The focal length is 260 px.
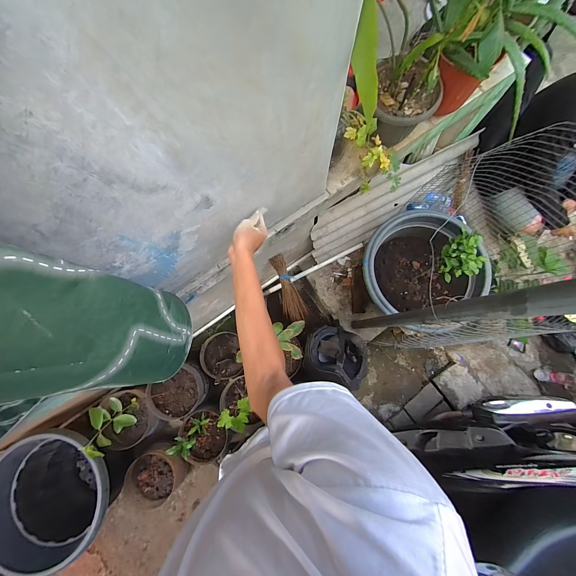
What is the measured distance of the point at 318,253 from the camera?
1.308 m

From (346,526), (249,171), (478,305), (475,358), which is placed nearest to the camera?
(346,526)

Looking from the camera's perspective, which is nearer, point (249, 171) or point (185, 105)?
point (185, 105)

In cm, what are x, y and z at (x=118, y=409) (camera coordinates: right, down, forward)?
(-60.0, 43.1, 91.5)

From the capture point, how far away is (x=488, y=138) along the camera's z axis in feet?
3.751

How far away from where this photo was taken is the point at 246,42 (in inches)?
11.41

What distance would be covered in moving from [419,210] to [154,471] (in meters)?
1.790

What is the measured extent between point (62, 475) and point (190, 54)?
1.886 m

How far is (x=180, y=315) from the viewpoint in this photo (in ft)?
1.960

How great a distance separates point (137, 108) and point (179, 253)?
343 millimetres

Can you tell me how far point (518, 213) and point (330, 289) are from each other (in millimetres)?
823

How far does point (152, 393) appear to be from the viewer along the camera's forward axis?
1234mm

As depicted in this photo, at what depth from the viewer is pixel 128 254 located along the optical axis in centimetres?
49.1

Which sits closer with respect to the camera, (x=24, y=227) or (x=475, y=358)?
(x=24, y=227)

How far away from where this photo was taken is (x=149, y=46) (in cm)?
24.2

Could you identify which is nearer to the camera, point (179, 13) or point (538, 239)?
point (179, 13)

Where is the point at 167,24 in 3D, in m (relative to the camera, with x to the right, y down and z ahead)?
(-0.110, -0.240, 0.235)

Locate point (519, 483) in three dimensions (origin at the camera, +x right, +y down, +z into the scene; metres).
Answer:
(0.782, 0.659, 0.870)

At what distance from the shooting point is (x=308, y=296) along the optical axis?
151.9 cm

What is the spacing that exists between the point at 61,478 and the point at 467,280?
2172 millimetres

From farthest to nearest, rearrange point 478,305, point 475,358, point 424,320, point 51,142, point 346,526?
point 475,358 > point 424,320 > point 478,305 > point 51,142 > point 346,526

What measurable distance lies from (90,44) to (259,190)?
1.171 ft

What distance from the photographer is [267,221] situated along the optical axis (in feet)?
2.341
